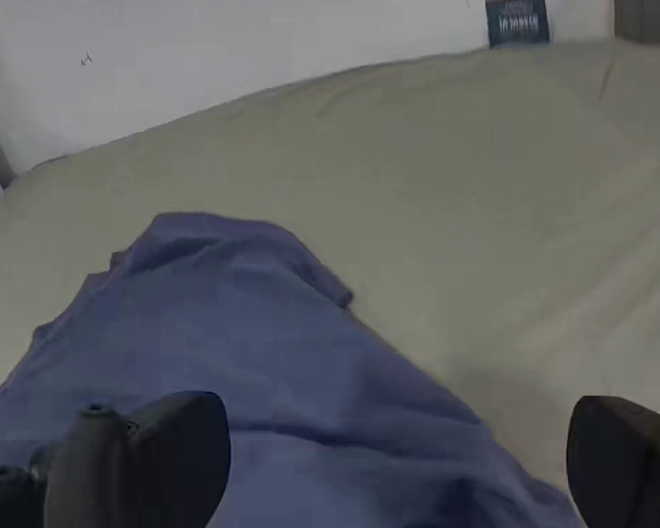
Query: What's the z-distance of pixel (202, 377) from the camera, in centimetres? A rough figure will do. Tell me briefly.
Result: 28 cm from the camera.
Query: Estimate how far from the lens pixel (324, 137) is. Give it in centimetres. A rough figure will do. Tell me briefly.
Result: Somewhere near 61 cm.
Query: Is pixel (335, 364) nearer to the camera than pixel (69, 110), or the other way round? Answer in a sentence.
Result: Pixel (335, 364) is the nearer one.
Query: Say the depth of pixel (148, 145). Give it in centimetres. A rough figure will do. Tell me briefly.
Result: 89 cm.
